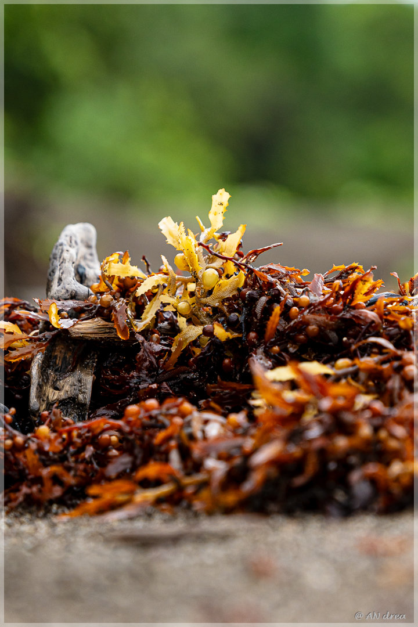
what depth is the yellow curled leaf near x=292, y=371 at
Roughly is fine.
10 inches
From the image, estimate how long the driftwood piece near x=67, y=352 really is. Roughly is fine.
4 inches
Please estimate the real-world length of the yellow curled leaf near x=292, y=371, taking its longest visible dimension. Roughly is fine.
1 inch
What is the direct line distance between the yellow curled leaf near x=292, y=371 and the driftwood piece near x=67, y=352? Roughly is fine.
5 inches
